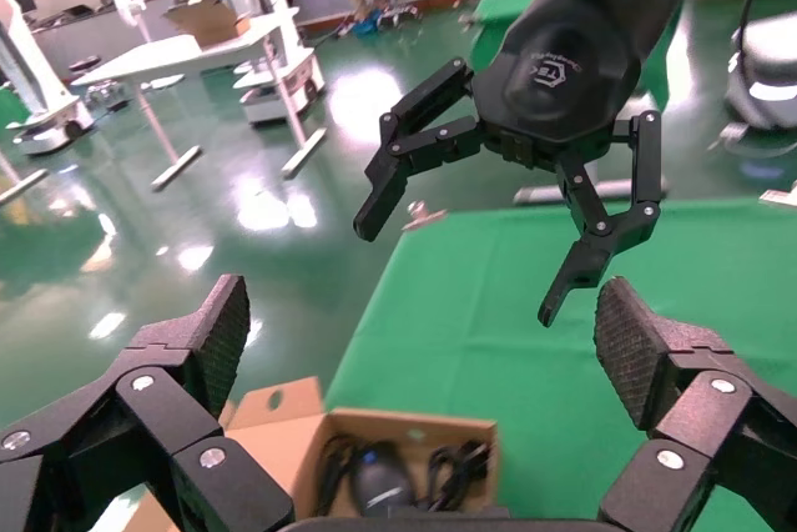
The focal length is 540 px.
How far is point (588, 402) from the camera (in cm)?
55.4
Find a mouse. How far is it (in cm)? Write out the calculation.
Pixel: (382, 486)
Endpoints: (351, 489), (406, 469)
Size in pixels = sqrt((406 - 351)**2 + (489 - 469)**2) = 59 px
Physical size ~ 5.6 cm
Depth = focal length * physical size / size in pixels = 540 * 5.6 / 59 = 51.3 cm
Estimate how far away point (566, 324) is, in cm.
64.3
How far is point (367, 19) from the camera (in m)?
4.961
